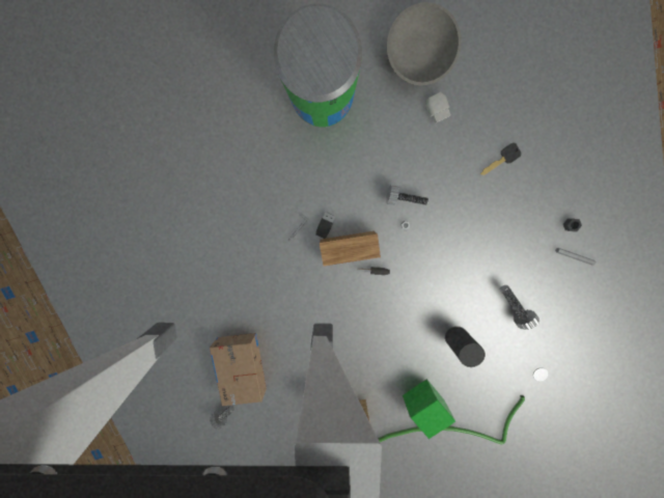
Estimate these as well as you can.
[request] If you measured from the camera, how much farther would point column 254, row 369 be than the bowl located at column 423, row 44?
[reply] about 5.4 cm
[request] Could you work out the distance between the block located at column 350, row 248 and point column 312, row 26?
[reply] about 21.8 cm
[request] Identify whichever of point column 548, row 394 and the block located at column 350, row 248 lies farther from the camera.
[reply] point column 548, row 394
[request] Is distance camera to the cylinder located at column 465, row 347 smaller than 80 cm?
[reply] yes
[request] Where along the depth axis is the box located at column 238, row 369, counting from the camera?
[reply] about 38.7 cm
[request] Let me know the depth of point column 97, row 442.
[reply] about 135.7 cm
[request] I'm trying to figure out if point column 618, row 55 or point column 161, row 423 is closer to the camera. Which?
[reply] point column 618, row 55
[request] Which one is more in the foreground, point column 457, row 255 or point column 312, row 26?
[reply] point column 312, row 26
